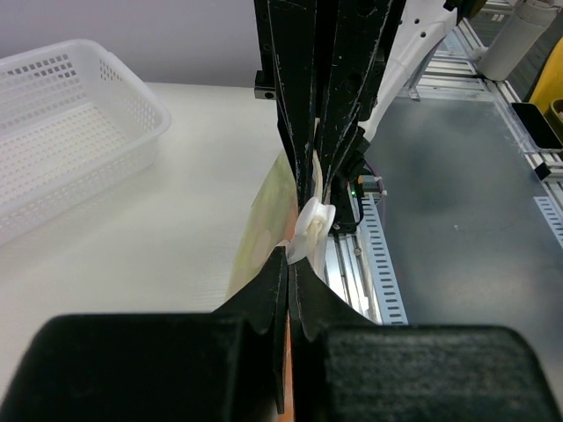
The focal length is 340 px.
Query: I'd like to know which is nearer the camera: the point at x=317, y=325 or the point at x=540, y=207. Reply in plain English.
Result: Of the point at x=317, y=325 and the point at x=540, y=207, the lower depth value goes to the point at x=317, y=325.
Query: The point at x=535, y=115 is how far from the point at x=167, y=151? (in inches) Reply in plain English.
Result: The distance separating the point at x=167, y=151 and the point at x=535, y=115 is roughly 33.2 inches.
Query: Let me check the distance from the point at x=176, y=23 to the point at x=546, y=134. (in inches) Reply in plain English.
Result: The vector from the point at x=176, y=23 to the point at x=546, y=134 has a length of 32.9 inches.
Query: Straight-line distance, the point at x=221, y=113 to the point at x=317, y=325? (in inches) Reply in plain English.
Result: The real-world distance between the point at x=221, y=113 and the point at x=317, y=325 is approximately 25.7 inches.
